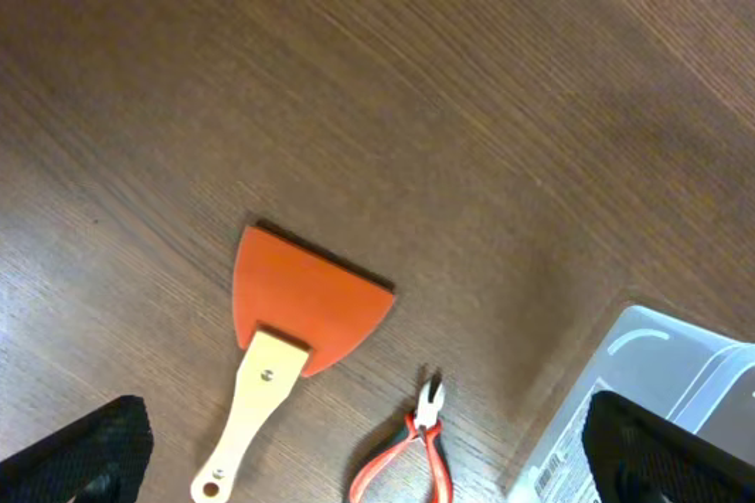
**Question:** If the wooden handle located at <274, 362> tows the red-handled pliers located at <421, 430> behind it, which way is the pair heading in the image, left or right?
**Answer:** left

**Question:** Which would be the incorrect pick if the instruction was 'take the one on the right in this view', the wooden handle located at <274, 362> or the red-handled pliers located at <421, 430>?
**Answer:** the wooden handle

